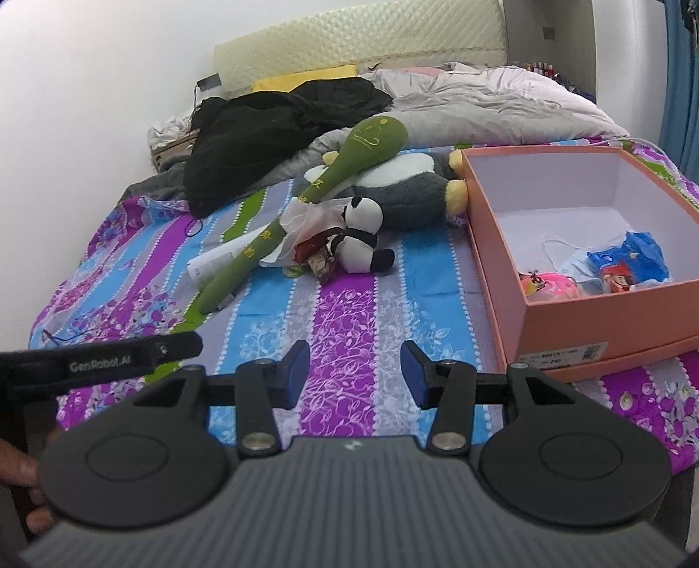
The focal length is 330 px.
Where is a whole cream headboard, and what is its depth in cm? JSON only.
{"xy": [404, 32], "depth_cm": 152.0}
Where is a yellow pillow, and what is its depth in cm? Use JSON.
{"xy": [285, 83], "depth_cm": 162.2}
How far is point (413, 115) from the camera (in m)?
0.700
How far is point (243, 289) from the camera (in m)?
0.482
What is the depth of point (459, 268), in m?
0.423
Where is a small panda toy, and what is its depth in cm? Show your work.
Location: (353, 247)
Endpoints: (348, 205), (368, 272)
Size in the image = √((368 − 348)² + (272 − 205)²) = 70 px
Real size ≈ 9.6 cm
Depth = focal length × real size / size in the image = 330 × 9.6 / 70 = 45.3 cm
